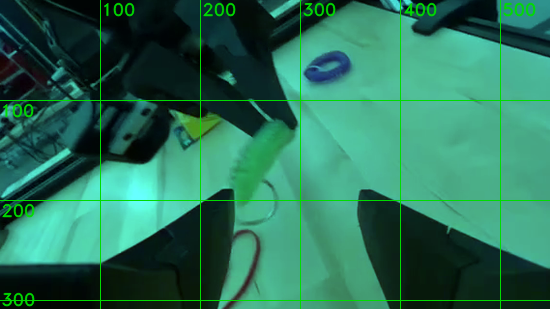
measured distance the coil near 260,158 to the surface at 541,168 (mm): 154
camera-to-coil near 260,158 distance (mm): 123
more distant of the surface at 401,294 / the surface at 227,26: surface at 227,26
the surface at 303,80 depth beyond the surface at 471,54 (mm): 104
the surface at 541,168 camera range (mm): 166
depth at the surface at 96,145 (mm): 177
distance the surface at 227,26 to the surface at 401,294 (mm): 125
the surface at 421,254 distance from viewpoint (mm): 70
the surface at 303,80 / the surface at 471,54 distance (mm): 164
